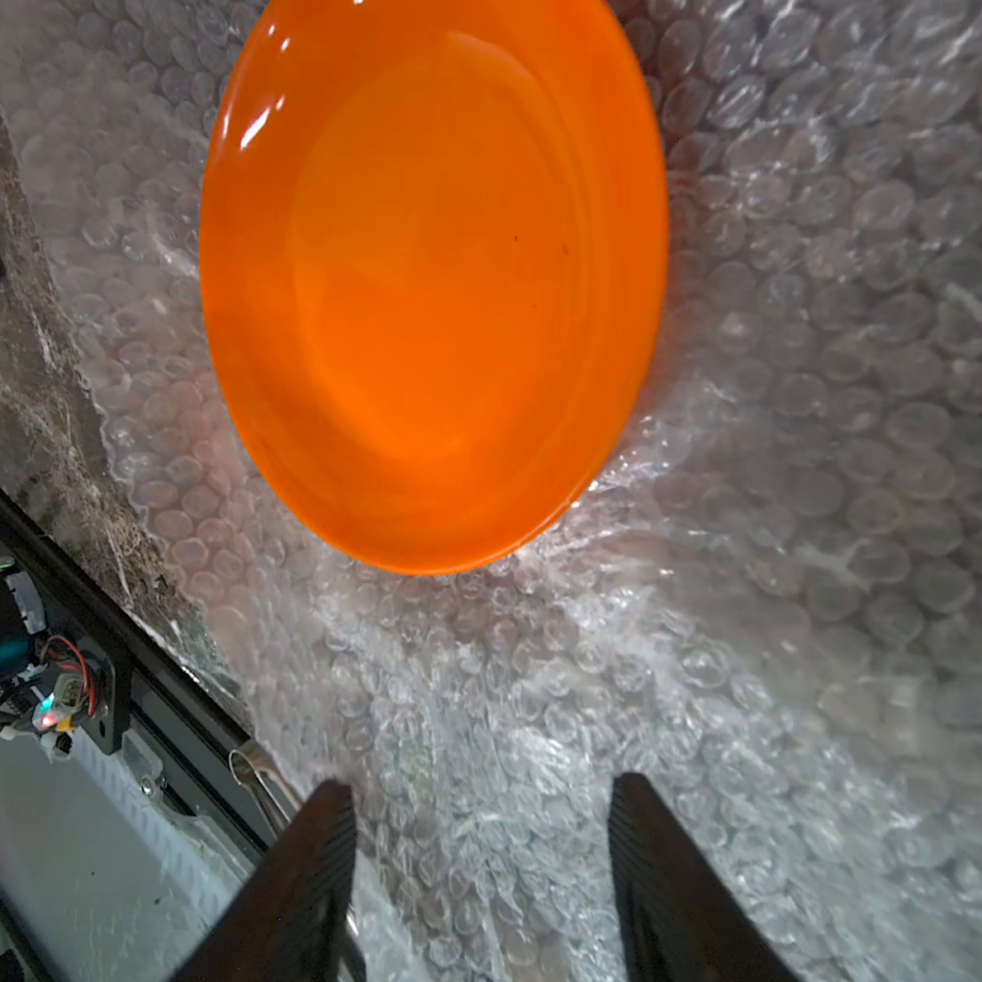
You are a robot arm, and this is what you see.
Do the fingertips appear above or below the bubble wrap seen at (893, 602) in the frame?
Below
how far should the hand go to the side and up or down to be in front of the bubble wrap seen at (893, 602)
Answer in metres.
Right: 0.086 m, up: 0.016 m
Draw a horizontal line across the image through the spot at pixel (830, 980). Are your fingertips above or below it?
Above
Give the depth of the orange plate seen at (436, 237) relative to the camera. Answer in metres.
0.152 m
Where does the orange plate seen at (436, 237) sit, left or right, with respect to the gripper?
Left
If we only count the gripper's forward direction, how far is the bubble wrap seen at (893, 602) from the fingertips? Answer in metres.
0.033 m
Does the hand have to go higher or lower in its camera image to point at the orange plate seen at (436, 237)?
Up
